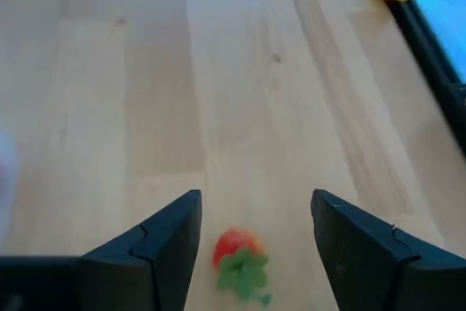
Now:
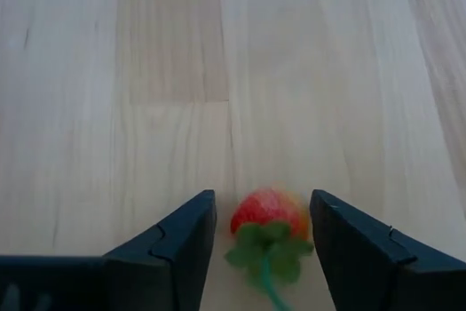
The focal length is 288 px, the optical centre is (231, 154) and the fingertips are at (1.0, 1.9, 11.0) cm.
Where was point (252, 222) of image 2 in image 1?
[224, 254]
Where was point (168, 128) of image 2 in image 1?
[163, 192]
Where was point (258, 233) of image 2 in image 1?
[229, 261]
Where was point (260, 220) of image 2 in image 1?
[230, 252]
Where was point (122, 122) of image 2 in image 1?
[130, 190]
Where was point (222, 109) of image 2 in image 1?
[201, 177]
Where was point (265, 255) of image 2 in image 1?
[240, 275]
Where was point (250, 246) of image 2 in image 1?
[228, 271]
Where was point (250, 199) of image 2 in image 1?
[223, 238]
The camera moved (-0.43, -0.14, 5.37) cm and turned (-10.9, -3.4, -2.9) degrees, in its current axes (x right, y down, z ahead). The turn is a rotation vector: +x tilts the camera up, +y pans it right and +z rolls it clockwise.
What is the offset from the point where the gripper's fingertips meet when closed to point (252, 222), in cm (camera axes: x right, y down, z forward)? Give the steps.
Same point in image 1: (224, 254)
Lens distortion: small
Corrected for the turn = (224, 254) rotated by (10.9, 3.4, 2.9) degrees = (238, 196)
Shift in y = 196 - 222 = -26 px
Pixels from centre = 196 - 154 = 42 px
Depth = (focal length · move down - pixels from centre · move ahead) / shift = (288 · (-0.14) - 42 · 5.37) / (-26) = (-40.32 - 225.54) / (-26) = -265.86 / (-26) = 10.2 cm
Right of the camera = (x - centre x) · depth / focal length = (252 - 231) · 10.2 / 288 = 0.7 cm
Down from the camera = (y - centre y) · depth / focal length = (222 - 154) · 10.2 / 288 = 2.4 cm
From the fingertips = (right, down, depth) - fingertips = (0.7, 2.4, 10.2) - (1.0, 1.9, 11.0) = (-0.3, 0.5, -0.8) cm
Would closing now pinch that exact spot? yes
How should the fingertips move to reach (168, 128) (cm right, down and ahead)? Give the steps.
Same point in image 1: (163, 192)
Lens distortion: small
Corrected for the turn = (163, 192) rotated by (10.9, 3.4, 2.9) degrees = (181, 134)
Shift in x = 181 - 168 = 13 px
Pixels from centre = 181 - 231 = -50 px
Depth = (focal length · move right - pixels from centre · move ahead) / shift = (288 · (-0.43) - (-50) · 5.37) / 13 = (-123.84 - (-268.5)) / 13 = 144.66 / 13 = 11.1 cm
Right of the camera = (x - centre x) · depth / focal length = (168 - 231) · 11.1 / 288 = -2.4 cm
Down from the camera = (y - centre y) · depth / focal length = (128 - 154) · 11.1 / 288 = -1.0 cm
From the fingertips = (right, down, depth) - fingertips = (-2.4, -1.0, 11.1) - (1.0, 1.9, 11.0) = (-3.4, -2.9, 0.1) cm
Would closing now pinch that exact spot? no
